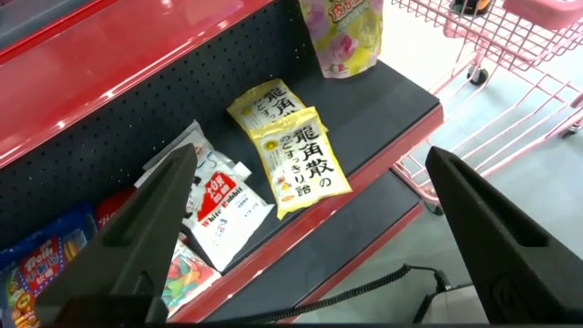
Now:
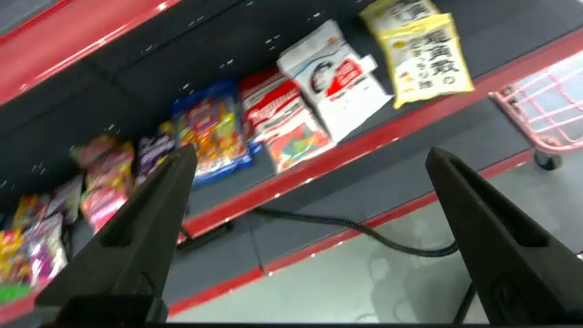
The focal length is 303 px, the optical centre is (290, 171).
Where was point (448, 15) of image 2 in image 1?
[313, 108]
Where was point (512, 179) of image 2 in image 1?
[415, 231]
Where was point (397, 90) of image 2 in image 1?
[277, 199]
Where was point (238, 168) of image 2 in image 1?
out of view
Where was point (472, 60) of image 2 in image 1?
[342, 155]
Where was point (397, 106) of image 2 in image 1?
[280, 216]
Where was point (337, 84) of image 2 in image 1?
[209, 203]
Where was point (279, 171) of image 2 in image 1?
hidden
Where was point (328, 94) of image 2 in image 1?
[200, 216]
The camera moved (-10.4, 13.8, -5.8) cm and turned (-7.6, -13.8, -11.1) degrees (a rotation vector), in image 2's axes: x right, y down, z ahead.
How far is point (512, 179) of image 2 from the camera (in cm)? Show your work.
In image 1: (415, 231)
Lens distortion: small
Corrected for the turn = (415, 231) rotated by (7.6, 13.8, 11.1) degrees = (494, 228)
Parallax in y = 228 − 179 = 49 px
Pixels from centre = 228 − 171 = 57 px
Depth = (focal length × move down − pixels from centre × move ahead) ÷ parallax = (303 × 13.8 − 57 × (-5.8)) ÷ 49 = (4181.4 − (-330.6)) ÷ 49 = 4512 ÷ 49 = 92.1 cm
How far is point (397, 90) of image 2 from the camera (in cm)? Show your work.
In image 1: (277, 199)
Lens distortion: small
Corrected for the turn = (277, 199) rotated by (7.6, 13.8, 11.1) degrees = (349, 163)
Parallax in y = 163 − 90 = 73 px
Pixels from centre = 163 − 171 = -8 px
Depth = (focal length × move down − pixels from centre × move ahead) ÷ parallax = (303 × 13.8 − (-8) × (-5.8)) ÷ 73 = (4181.4 − 46.4) ÷ 73 = 4135 ÷ 73 = 56.6 cm
